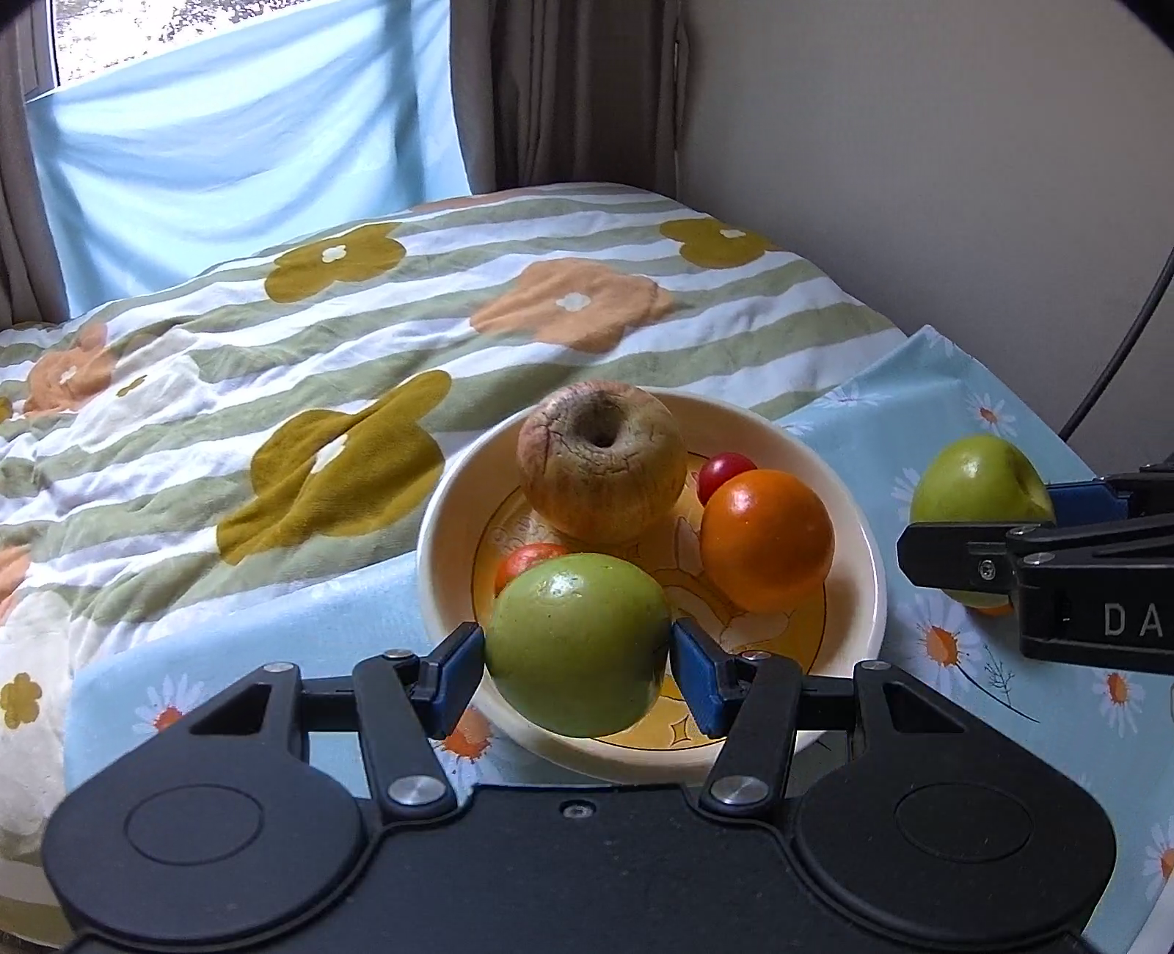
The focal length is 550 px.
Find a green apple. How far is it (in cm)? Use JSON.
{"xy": [577, 634], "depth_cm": 13.2}
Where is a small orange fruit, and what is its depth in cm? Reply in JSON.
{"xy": [768, 538], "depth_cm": 19.9}
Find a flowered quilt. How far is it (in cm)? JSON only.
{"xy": [242, 435], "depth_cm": 57.8}
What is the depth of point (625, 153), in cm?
121.5
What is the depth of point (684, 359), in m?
0.660
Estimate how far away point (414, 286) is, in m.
0.774
